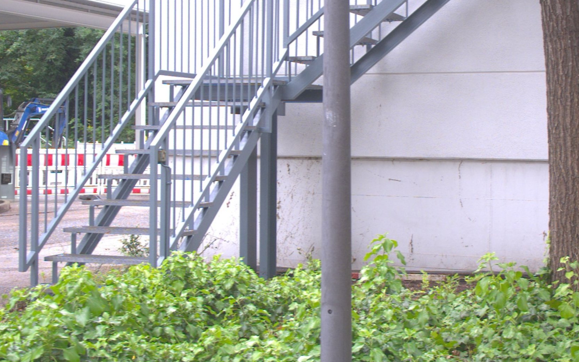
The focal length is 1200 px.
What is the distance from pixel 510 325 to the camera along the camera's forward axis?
5945 mm

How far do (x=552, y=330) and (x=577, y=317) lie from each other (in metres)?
0.17

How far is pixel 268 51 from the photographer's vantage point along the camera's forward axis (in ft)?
36.8

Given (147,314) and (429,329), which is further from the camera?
(147,314)

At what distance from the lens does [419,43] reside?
1065cm

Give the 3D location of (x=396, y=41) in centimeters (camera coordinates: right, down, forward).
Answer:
(92, -120, 1043)

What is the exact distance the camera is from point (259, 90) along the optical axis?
394 inches

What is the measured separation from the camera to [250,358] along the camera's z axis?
194 inches

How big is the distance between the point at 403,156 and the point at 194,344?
201 inches

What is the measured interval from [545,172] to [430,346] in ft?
16.7

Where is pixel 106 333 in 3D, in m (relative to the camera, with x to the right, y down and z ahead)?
(-0.84, 0.69, 5.51)

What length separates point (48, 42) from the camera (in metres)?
39.3

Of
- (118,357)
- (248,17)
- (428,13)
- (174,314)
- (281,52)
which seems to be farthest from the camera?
(281,52)

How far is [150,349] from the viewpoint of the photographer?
5.63m

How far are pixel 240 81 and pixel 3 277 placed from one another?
298 cm

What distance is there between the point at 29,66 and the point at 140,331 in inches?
1698

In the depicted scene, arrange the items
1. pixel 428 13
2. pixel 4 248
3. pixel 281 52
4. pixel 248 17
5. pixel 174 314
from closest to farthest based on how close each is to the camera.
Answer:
pixel 174 314
pixel 248 17
pixel 428 13
pixel 281 52
pixel 4 248

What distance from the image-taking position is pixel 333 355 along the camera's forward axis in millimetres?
4938

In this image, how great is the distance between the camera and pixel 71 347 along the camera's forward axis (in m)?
5.02

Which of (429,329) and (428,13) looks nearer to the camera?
(429,329)

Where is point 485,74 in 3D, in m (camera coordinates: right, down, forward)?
(1.70, -0.92, 10.44)

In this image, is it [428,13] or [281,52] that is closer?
[428,13]

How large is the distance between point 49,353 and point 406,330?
1.74 metres
